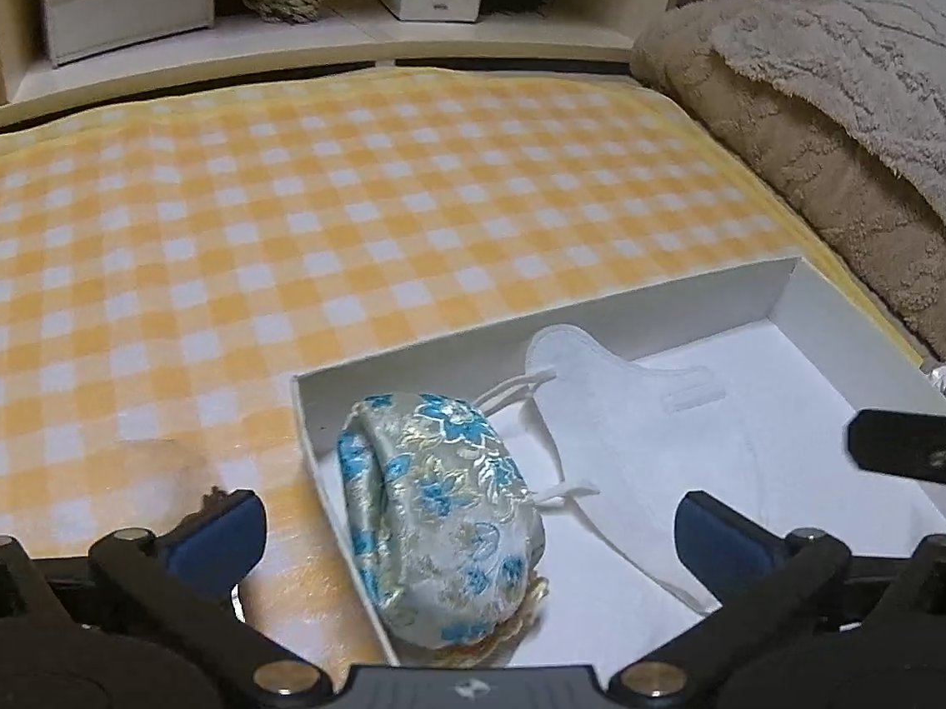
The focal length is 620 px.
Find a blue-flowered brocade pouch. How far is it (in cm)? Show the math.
Pixel: (447, 509)
Opposite edges: (351, 532), (533, 504)
Size in the image = √((533 − 351)² + (532 − 504)²) = 184 px
Real size ≈ 6.2 cm
Depth = focal length × real size / size in the image = 620 × 6.2 / 184 = 20.9 cm
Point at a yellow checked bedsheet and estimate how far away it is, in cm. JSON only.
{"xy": [221, 209], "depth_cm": 36.8}
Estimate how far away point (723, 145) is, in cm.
57.6
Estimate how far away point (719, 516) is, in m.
0.118
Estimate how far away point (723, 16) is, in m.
0.534
